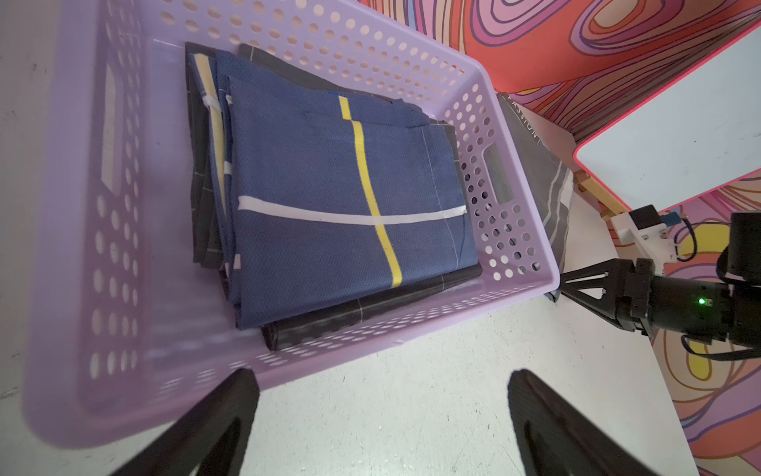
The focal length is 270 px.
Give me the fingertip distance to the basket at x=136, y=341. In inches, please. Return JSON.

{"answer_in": 5}

